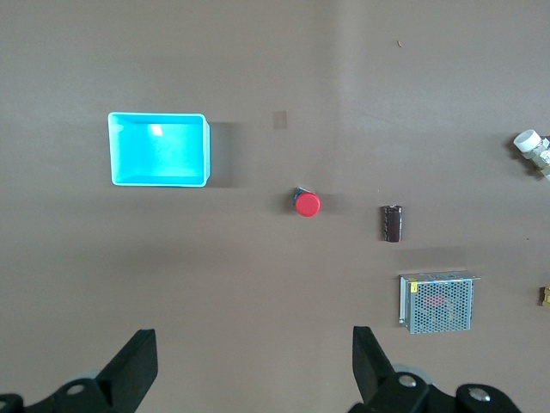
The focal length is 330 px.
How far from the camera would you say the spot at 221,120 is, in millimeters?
563

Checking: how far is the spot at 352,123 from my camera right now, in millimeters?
566

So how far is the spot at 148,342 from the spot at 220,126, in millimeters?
470

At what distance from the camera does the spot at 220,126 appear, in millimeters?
565

